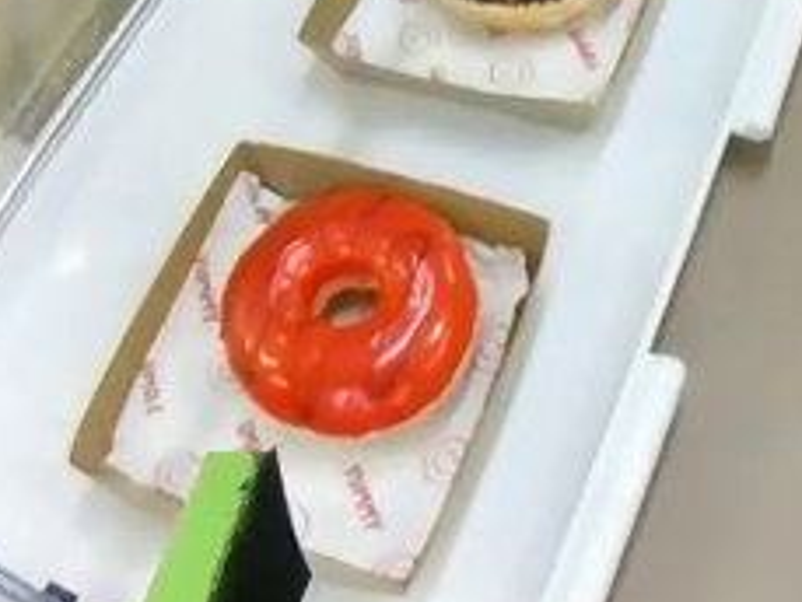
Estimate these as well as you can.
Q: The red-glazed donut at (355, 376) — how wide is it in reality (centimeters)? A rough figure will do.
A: I'd put it at 9 cm.
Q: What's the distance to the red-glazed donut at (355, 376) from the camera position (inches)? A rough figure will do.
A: Approximately 16 in.
